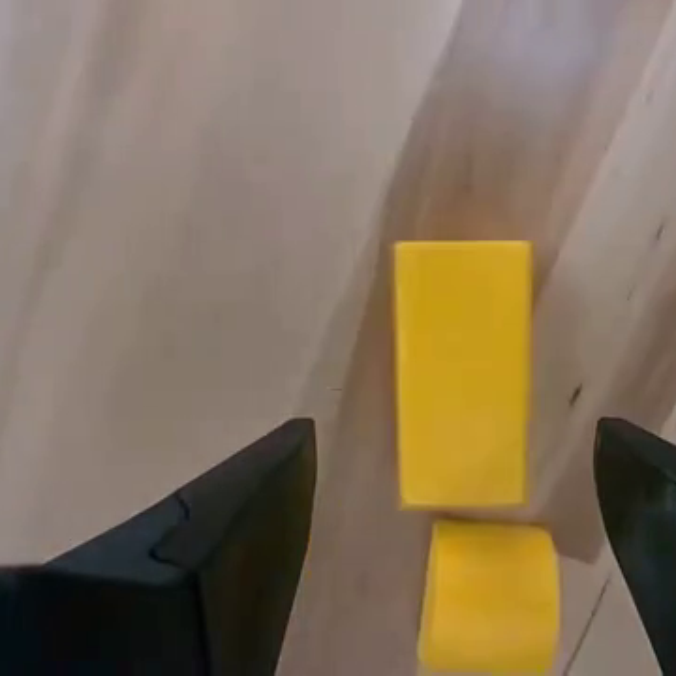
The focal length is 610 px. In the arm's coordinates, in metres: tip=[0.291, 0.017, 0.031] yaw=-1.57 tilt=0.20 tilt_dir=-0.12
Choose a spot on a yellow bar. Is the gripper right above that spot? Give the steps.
Yellow bar: at (464, 370)
Going straight down, the gripper lands at: (449, 412)
Error right in the image ≈ 0.004 m
Error up in the image ≈ 0.010 m
Image right, in the arm's axes = (cos(yaw), sin(yaw)) = (cos(-1.57), sin(-1.57)) = (0.001, -1.000)
Image up, in the arm's axes = (-sin(yaw), cos(yaw)) = (1.000, 0.001)
Move = error right * image right + error up * image up = 0.004 * (0.001, -1.000) + 0.010 * (1.000, 0.001) = (0.010, -0.004) m
Goal = tip + move = (0.291, 0.017) + (0.010, -0.004) = (0.301, 0.013) m
Length of the move = sqrt(0.010^2 + (-0.004)^2) = 0.011 m
Lined up (within 0.02 m)? 0.011 < 0.02, so yes
